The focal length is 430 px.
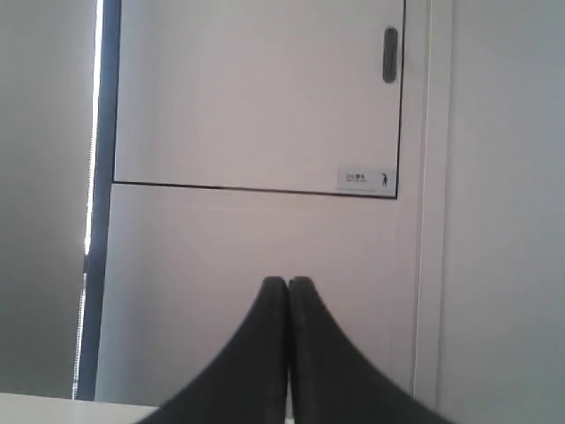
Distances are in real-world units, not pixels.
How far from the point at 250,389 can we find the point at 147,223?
0.999 m

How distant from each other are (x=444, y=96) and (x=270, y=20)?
1.413ft

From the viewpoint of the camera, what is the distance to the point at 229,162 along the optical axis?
1007mm

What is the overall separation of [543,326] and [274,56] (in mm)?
854

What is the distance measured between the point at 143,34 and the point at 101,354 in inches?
29.37

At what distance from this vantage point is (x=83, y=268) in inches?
39.42

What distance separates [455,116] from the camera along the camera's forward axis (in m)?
0.984

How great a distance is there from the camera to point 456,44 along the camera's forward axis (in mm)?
982

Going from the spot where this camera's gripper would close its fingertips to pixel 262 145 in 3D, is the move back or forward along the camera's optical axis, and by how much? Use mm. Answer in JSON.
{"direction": "forward", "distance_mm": 885}

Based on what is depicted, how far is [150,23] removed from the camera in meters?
1.010

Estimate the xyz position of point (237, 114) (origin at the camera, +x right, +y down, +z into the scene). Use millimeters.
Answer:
(-100, -181, 1006)

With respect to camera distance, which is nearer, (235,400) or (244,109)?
(235,400)

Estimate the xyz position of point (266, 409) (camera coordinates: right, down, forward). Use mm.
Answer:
(-2, 31, 62)

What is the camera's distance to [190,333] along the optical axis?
1016 mm

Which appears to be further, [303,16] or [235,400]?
[303,16]

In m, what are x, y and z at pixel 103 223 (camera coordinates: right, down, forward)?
(-0.411, 0.071, 1.012)

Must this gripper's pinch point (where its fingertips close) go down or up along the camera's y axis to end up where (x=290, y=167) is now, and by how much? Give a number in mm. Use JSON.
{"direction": "up", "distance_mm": 90}

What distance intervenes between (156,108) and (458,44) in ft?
2.297

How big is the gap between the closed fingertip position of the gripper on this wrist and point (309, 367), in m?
0.043

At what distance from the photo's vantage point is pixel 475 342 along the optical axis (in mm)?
986

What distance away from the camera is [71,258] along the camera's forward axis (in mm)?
1003

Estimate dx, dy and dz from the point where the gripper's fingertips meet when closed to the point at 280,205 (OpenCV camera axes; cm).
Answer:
(-0.3, -0.2, 88.6)

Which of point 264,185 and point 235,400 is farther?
point 264,185

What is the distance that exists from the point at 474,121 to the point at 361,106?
25.3 centimetres

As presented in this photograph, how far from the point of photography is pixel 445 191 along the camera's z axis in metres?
0.987
